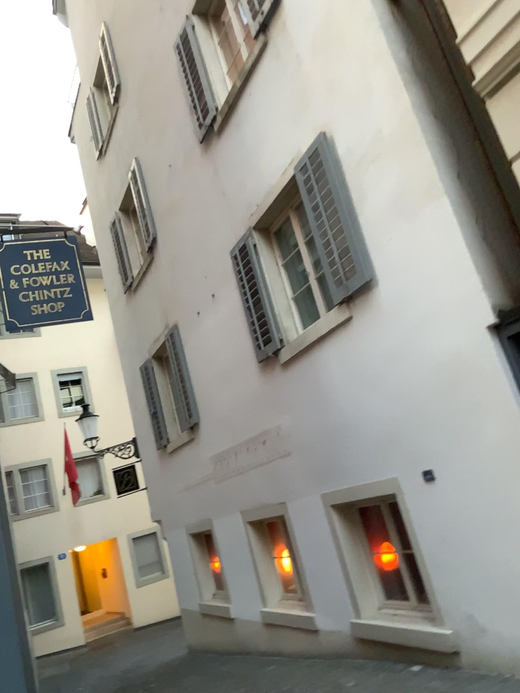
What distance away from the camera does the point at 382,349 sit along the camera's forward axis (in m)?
4.59

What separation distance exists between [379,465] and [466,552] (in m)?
0.97

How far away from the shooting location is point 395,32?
433cm

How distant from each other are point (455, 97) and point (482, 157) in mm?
587

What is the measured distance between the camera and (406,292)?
4.30 metres

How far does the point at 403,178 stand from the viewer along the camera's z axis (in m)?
4.20

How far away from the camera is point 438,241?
3.97 m

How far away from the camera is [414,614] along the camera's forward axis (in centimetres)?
473

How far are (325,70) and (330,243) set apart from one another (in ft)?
4.72

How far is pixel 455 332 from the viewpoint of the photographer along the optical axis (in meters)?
3.94

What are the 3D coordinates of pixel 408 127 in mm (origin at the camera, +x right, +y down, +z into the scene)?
(1073, -1514, 4098)

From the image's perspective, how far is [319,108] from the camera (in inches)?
194

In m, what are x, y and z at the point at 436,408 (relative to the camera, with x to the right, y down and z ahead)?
(1.29, 0.50, 4.16)

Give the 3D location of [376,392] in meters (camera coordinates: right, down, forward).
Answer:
(0.96, 0.44, 4.70)

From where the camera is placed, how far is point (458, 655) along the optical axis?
4215 millimetres

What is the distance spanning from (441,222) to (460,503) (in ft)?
6.48
